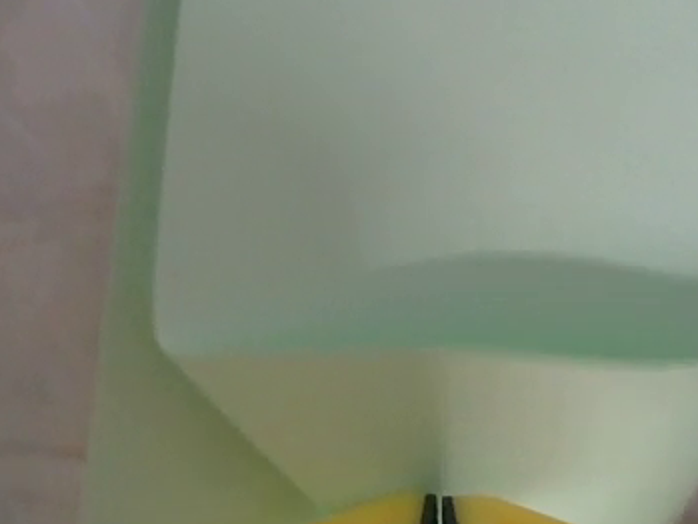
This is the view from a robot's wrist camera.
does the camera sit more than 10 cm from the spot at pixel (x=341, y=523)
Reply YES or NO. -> NO
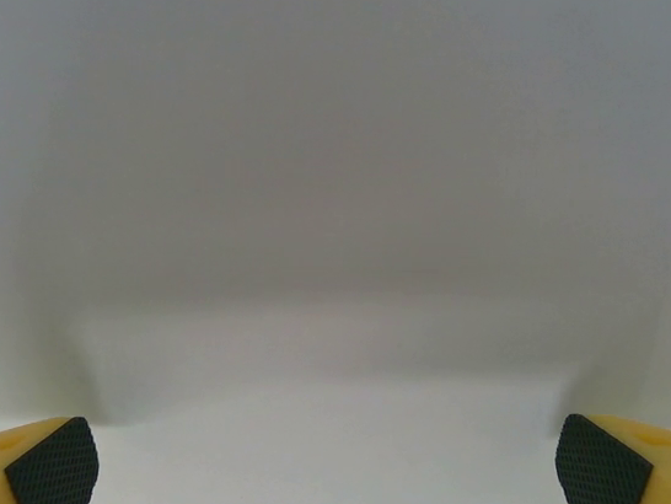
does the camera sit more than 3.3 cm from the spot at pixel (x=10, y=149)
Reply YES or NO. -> YES
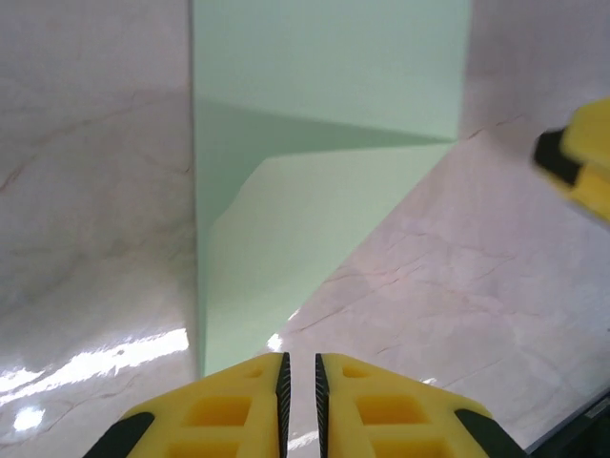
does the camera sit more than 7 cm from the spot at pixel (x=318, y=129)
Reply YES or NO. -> YES
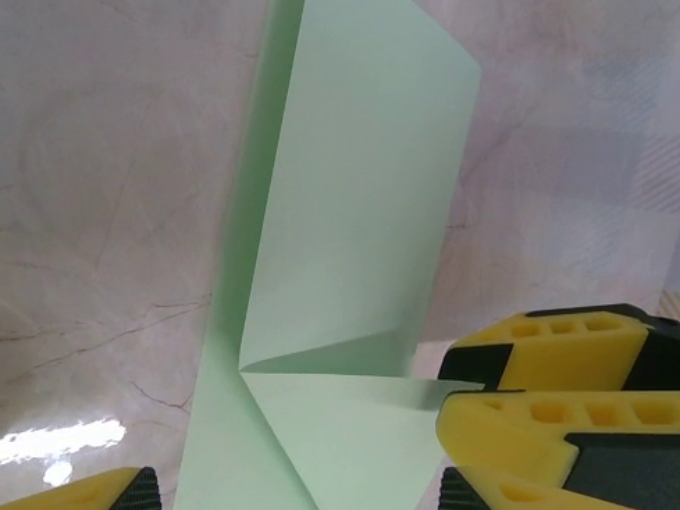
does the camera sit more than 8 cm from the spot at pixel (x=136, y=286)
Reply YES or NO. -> YES
